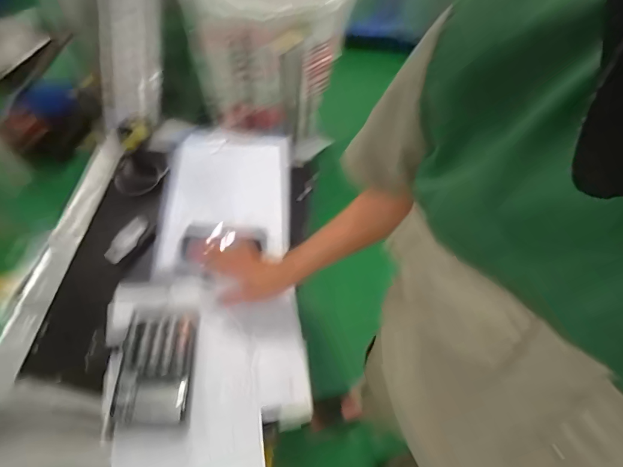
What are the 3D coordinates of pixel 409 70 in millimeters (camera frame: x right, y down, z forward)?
(67, -113, 280)

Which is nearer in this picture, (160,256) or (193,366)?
(193,366)

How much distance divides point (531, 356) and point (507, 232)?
7.2 cm

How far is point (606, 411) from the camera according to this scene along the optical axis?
0.688 ft

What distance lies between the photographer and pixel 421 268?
28.3cm

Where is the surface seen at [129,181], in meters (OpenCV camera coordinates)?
(-0.355, -0.101, 0.727)

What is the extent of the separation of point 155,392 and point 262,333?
180 mm

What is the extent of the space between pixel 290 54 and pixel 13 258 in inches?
58.09

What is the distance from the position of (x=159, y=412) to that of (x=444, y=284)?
0.472 meters

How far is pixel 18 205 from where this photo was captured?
144.9cm

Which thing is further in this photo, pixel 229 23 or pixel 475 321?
pixel 229 23

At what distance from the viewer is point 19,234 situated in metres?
1.541

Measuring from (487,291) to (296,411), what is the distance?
17.94 inches

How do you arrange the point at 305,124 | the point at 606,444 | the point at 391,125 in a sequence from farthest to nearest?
the point at 305,124
the point at 391,125
the point at 606,444

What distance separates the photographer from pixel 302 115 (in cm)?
137.3

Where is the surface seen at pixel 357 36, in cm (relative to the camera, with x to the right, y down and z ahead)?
(23.0, -102.2, 206.1)

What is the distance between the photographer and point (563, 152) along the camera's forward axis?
199 millimetres

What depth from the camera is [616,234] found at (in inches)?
7.43

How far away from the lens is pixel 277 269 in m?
0.579

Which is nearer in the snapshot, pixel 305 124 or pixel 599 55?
pixel 599 55

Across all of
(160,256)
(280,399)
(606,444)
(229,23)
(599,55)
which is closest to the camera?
(599,55)

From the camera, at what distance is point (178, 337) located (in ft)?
1.939

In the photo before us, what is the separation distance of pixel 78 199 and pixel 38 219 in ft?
1.329
